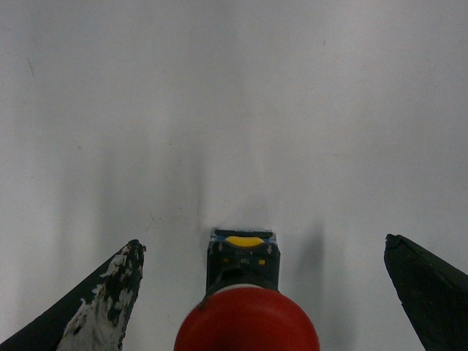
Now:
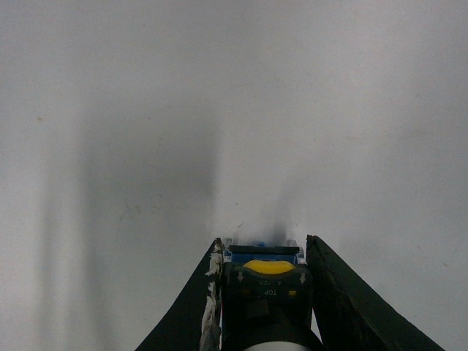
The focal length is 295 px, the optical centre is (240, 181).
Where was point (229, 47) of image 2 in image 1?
[235, 84]
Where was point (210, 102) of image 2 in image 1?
[221, 129]
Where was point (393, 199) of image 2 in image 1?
[376, 205]
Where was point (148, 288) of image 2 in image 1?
[170, 289]
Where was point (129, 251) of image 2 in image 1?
[154, 257]
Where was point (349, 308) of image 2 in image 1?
on the gripper
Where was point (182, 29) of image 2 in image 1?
[196, 71]
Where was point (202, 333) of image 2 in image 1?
on the gripper
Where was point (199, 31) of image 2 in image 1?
[210, 72]
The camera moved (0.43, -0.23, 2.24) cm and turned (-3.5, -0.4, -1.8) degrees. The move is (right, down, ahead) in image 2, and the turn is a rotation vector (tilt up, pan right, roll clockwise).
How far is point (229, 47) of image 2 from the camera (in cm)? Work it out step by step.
Match in image 1: (235, 84)
Lens distortion: small
Corrected for the turn = (235, 84) rotated by (3.5, 0.4, 1.8) degrees = (240, 64)
Shift in y = 64 - 47 = 17 px
Pixels from centre = 64 - 181 = -117 px
Depth = (focal length * move down - pixels from centre * move ahead) / shift = (295 * (-0.23) - (-117) * 2.24) / 17 = (-67.85 - (-262.08)) / 17 = 194.23 / 17 = 11.4 cm
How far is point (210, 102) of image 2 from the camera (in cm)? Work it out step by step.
Match in image 1: (221, 129)
Lens distortion: small
Corrected for the turn = (221, 129) rotated by (3.5, 0.4, 1.8) degrees = (225, 110)
Shift in x = 225 - 210 = 15 px
Pixels from centre = 225 - 240 = -15 px
Depth = (focal length * move right - pixels from centre * move ahead) / shift = (295 * 0.43 - (-15) * 2.24) / 15 = (126.85 - (-33.6)) / 15 = 160.45 / 15 = 10.7 cm
